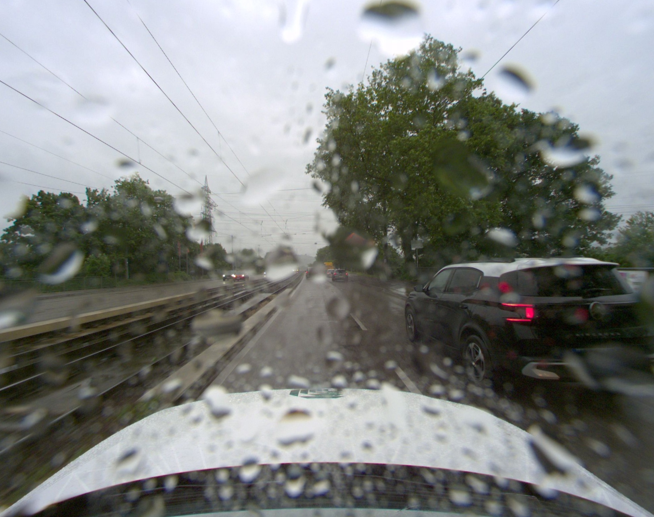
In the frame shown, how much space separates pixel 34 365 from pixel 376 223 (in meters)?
40.8

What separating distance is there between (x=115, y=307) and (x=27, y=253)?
34.1 m

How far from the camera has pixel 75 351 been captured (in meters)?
6.28

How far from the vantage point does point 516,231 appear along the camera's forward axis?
1140 inches

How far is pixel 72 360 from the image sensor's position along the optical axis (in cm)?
598

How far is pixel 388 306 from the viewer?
12943 mm

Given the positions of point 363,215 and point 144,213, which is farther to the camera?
point 363,215

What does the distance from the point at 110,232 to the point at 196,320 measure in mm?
33435

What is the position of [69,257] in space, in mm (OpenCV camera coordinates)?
(-28558, -74, 34362)

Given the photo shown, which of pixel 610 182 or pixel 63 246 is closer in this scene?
pixel 610 182

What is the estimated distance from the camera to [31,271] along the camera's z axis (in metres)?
32.6

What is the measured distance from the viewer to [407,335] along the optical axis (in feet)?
23.7

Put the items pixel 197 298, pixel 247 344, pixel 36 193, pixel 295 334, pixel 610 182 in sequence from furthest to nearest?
pixel 36 193 → pixel 610 182 → pixel 197 298 → pixel 295 334 → pixel 247 344

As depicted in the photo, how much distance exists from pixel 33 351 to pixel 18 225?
39.5 meters

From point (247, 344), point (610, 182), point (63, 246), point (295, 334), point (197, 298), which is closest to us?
point (247, 344)

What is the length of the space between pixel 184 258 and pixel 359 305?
194ft

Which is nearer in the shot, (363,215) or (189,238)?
(189,238)

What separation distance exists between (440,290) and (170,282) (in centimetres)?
4897

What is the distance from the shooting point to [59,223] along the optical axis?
32.9 meters

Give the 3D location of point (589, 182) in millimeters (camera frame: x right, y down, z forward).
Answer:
(22473, -6345, 28950)

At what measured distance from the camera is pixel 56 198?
114 ft

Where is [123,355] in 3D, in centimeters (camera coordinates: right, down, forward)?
(-422, 198, 644)

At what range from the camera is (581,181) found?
3136 cm
